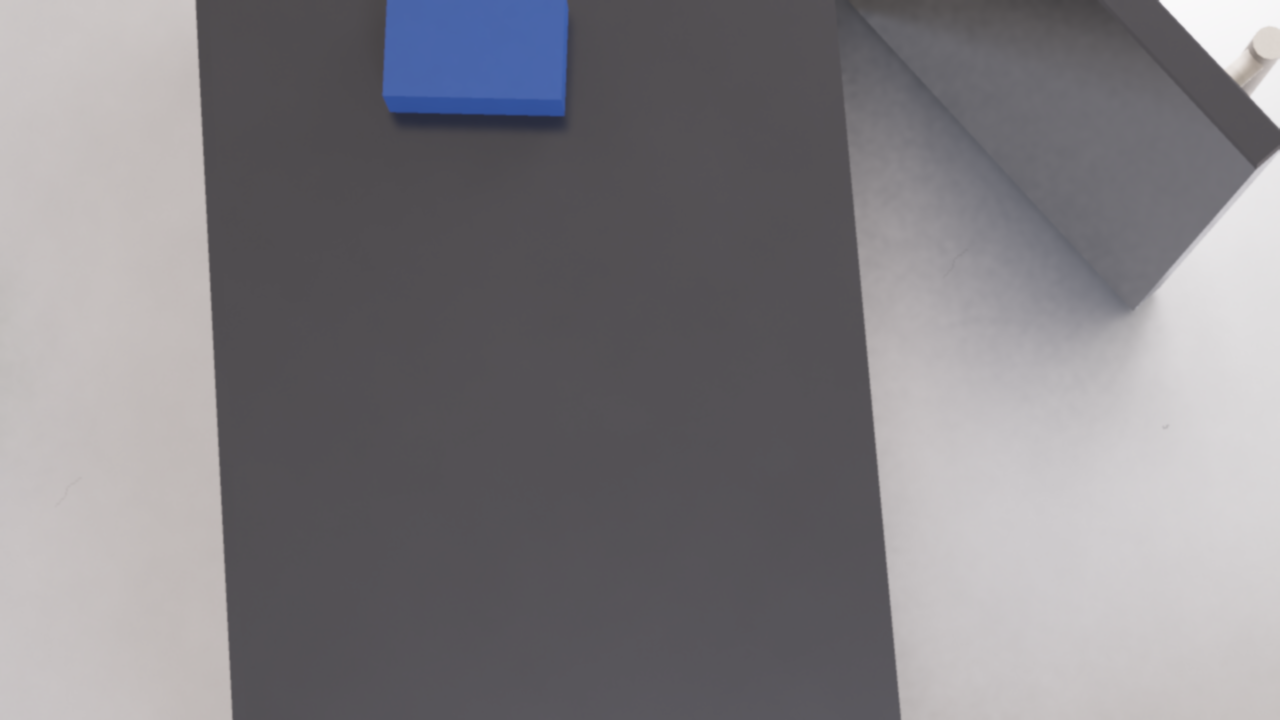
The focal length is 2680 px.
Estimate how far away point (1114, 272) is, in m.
1.01
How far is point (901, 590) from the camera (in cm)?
101.9
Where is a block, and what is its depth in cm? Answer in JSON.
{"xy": [476, 56], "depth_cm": 79.3}
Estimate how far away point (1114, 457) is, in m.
1.03
